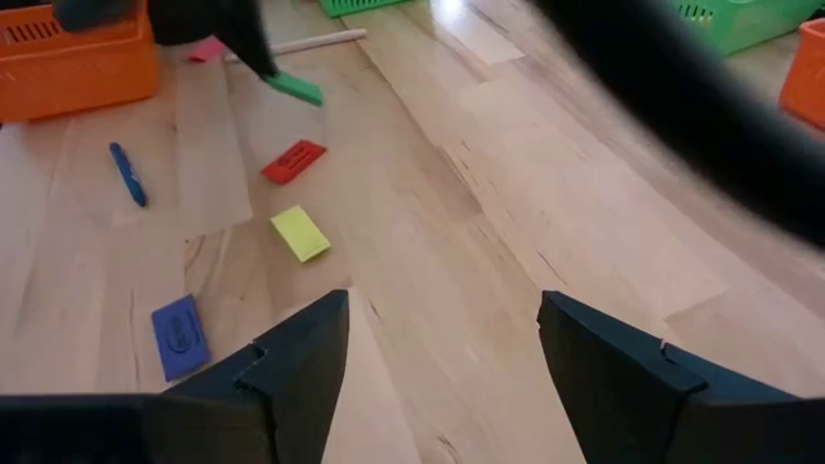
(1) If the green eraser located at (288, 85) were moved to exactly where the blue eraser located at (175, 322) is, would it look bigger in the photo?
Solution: yes
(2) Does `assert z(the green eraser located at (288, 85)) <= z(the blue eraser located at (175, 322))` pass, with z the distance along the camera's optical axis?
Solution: no
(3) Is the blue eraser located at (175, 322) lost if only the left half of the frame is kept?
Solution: no
